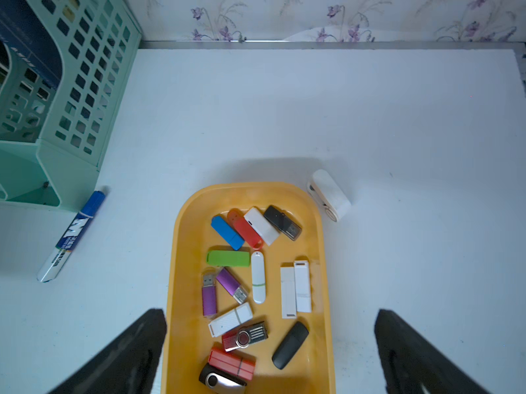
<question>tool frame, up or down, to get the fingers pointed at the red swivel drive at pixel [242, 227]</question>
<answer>down</answer>
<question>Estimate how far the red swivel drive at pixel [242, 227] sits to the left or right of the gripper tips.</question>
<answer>2.8 cm left</answer>
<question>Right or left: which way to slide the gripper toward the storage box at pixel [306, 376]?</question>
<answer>right</answer>
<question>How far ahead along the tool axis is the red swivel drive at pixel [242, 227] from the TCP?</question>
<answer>18.1 cm</answer>
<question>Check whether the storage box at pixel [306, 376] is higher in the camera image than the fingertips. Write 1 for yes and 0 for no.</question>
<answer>0</answer>
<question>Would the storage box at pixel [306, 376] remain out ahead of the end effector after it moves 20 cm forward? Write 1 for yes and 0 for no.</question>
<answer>0</answer>
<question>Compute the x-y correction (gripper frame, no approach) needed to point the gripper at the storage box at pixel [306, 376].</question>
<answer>5.0 cm right, 20.4 cm down</answer>
